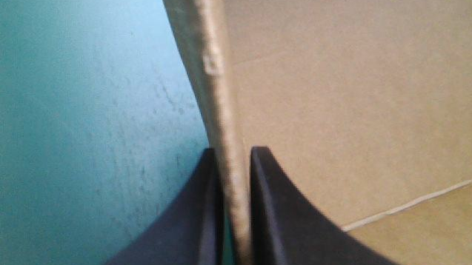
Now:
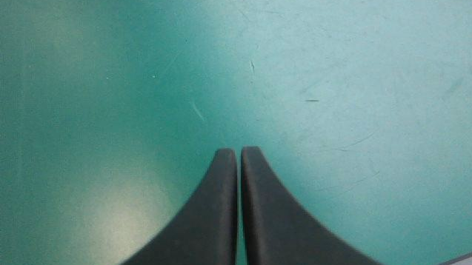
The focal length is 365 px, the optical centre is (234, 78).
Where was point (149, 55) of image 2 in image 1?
out of view
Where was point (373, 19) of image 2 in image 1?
out of view
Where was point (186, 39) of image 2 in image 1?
out of view
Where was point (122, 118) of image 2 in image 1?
out of view
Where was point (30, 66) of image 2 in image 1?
out of view
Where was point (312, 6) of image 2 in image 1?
out of view
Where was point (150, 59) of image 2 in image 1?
out of view
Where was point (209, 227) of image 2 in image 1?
on the gripper
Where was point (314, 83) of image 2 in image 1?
out of view
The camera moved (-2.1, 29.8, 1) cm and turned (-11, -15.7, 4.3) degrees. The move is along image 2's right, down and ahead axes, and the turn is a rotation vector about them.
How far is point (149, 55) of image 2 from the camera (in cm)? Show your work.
In image 1: out of view, so can't triangulate
Estimated depth ~ 29.7 cm
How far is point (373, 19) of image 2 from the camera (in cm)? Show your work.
In image 1: out of view, so can't triangulate
Estimated depth ~ 28.2 cm
